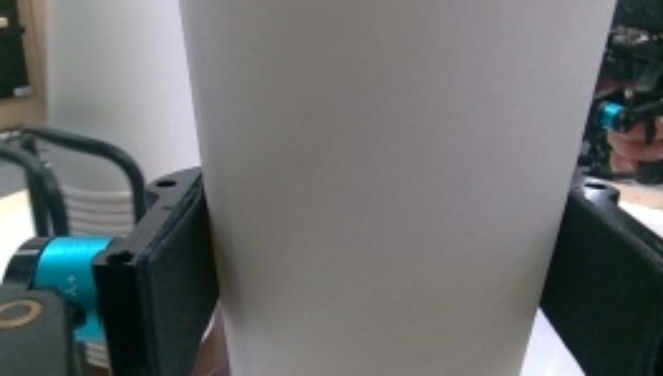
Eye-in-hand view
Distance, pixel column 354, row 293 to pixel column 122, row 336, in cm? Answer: approx. 3.2 centimeters
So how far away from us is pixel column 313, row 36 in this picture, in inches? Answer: approx. 2.5 inches
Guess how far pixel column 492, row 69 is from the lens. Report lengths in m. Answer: approx. 0.065 meters
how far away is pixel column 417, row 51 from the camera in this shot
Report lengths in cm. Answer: approx. 6.3 centimeters
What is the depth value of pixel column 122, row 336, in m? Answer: approx. 0.074 meters
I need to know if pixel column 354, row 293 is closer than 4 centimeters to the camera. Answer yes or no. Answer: no
